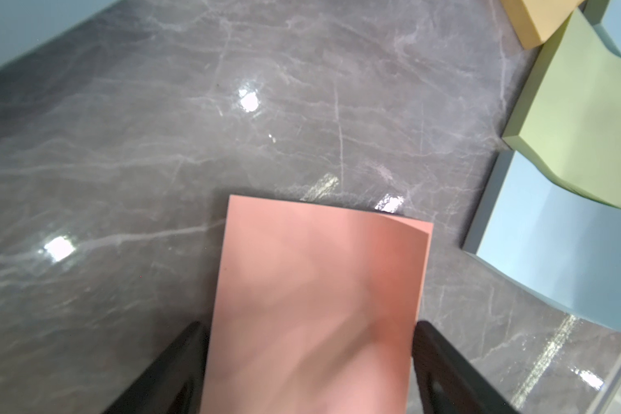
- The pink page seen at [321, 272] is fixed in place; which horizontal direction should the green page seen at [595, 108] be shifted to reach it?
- left
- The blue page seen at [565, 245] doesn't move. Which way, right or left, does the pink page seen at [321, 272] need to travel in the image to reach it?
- right
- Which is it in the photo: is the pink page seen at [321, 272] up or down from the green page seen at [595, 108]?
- down
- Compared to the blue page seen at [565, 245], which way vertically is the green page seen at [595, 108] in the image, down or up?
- up
